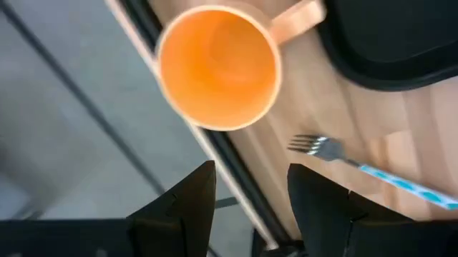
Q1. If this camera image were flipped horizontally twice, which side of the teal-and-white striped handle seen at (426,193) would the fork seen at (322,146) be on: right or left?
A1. Left.

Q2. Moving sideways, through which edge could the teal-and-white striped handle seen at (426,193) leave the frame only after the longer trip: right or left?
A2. Left.

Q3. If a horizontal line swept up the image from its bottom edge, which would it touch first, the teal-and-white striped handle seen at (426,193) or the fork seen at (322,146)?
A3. The teal-and-white striped handle.

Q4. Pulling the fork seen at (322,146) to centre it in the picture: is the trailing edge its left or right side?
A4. Right.

